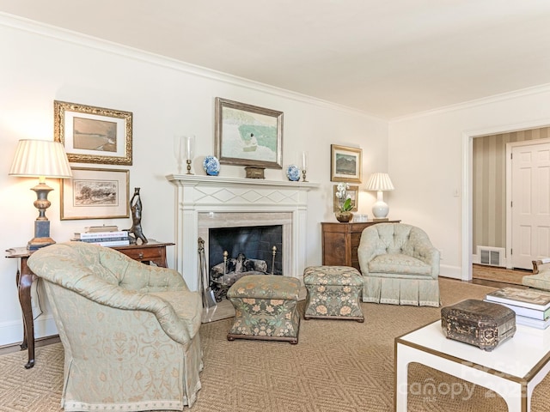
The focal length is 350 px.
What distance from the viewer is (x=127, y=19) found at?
2572 mm

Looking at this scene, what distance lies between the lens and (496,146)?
19.6ft

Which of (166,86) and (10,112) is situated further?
(166,86)

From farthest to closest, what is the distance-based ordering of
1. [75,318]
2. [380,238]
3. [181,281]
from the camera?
1. [380,238]
2. [181,281]
3. [75,318]

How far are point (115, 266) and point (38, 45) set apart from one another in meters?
1.90

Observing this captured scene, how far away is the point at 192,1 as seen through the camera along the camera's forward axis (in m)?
2.34

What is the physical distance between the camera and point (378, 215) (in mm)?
4891

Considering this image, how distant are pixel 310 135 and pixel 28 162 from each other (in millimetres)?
3126

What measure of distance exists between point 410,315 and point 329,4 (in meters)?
2.72

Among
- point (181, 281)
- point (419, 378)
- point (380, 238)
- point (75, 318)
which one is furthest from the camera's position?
point (380, 238)

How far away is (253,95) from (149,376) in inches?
122

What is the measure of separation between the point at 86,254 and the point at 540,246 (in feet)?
20.7

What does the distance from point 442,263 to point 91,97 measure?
484 centimetres

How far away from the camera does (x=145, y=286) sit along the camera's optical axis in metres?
2.35

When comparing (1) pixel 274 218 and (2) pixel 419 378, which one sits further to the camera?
(1) pixel 274 218

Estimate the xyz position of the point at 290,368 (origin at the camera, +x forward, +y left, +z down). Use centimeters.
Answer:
(219, -10, 103)

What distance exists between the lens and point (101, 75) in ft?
9.79

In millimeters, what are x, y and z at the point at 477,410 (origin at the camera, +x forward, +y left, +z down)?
(1764, -1031, 1045)

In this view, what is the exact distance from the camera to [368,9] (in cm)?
244

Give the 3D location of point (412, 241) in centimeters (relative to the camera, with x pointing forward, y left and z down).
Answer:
(391, -156, 40)

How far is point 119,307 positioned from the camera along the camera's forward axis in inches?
64.2

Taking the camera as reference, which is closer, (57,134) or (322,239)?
(57,134)

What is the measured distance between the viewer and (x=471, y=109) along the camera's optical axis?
4.69m
